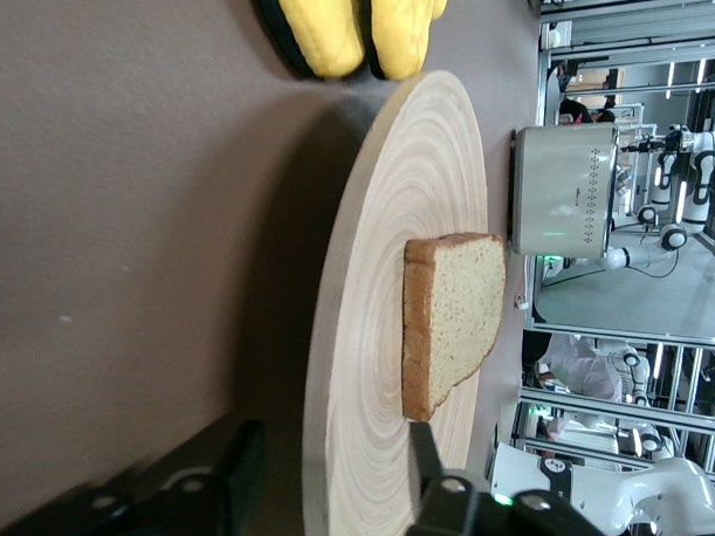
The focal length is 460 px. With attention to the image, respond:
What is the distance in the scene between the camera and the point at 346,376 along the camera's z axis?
198 millimetres

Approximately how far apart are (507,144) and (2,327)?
776 millimetres

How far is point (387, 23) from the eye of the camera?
0.600ft

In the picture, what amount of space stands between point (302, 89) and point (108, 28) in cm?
8.7

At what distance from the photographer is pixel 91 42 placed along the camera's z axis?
0.105 metres

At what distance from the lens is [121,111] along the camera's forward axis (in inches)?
4.44

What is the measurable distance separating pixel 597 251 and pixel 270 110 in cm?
74.3

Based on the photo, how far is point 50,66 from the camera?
9.7cm

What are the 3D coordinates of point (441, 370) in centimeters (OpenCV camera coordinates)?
(5.5, 6.7, 29.3)

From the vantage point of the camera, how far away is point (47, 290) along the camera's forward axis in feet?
0.324

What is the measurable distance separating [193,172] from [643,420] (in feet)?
5.845

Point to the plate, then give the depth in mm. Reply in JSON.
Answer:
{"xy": [421, 198], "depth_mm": 265}

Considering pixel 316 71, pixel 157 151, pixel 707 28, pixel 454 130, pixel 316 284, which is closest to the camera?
pixel 157 151

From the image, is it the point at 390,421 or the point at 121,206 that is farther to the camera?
the point at 390,421

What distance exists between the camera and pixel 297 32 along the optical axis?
0.516 ft

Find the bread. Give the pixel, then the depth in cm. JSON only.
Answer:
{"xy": [455, 316], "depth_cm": 29.8}

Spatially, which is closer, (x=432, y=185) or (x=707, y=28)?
(x=432, y=185)

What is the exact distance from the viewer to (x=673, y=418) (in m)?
1.457

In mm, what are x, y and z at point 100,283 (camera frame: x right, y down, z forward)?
(-62, 4, 110)
